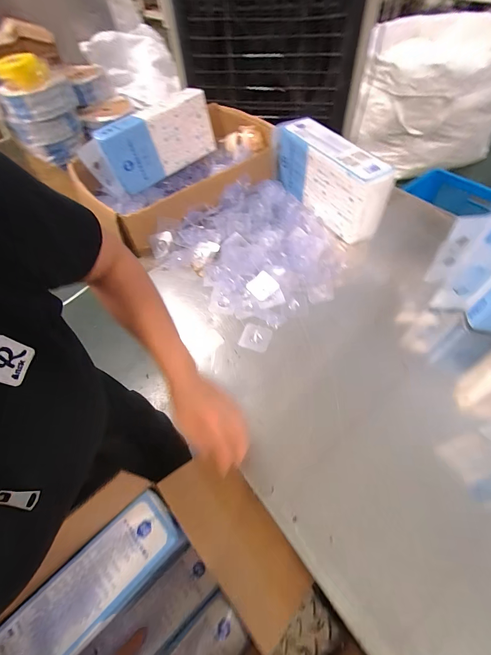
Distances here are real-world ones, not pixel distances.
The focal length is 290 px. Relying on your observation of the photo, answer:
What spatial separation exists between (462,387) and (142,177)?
94.9 cm

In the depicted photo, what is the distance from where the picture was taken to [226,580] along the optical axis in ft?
1.299

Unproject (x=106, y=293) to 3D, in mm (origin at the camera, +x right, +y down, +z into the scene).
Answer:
(-184, -45, 388)

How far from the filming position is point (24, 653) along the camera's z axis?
0.363 m

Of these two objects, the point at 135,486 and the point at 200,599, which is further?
the point at 200,599

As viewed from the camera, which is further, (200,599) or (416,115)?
(416,115)

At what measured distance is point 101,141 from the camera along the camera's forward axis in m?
0.737

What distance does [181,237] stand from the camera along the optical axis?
0.703 m

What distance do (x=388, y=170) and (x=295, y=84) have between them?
619mm

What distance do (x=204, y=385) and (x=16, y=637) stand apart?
0.390m

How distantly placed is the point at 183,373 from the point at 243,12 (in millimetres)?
1051

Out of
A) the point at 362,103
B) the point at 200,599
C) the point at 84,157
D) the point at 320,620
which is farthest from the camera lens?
the point at 362,103

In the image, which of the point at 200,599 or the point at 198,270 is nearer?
the point at 200,599

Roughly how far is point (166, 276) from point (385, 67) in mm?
1896

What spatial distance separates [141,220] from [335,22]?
830mm

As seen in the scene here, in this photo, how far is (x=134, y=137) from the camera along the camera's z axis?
75.5cm

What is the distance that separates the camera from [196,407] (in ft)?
1.242

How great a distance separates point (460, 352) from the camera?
0.624 meters

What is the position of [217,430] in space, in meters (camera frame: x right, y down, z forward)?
(-0.035, 0.131, 0.373)

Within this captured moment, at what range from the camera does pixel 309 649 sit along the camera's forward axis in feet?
1.884

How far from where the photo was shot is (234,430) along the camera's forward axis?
1.252 ft

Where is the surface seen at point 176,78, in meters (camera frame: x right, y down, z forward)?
(-0.528, -1.896, 2.242)

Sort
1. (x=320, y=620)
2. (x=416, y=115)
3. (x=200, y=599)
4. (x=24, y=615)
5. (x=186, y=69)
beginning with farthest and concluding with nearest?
(x=416, y=115), (x=186, y=69), (x=320, y=620), (x=200, y=599), (x=24, y=615)
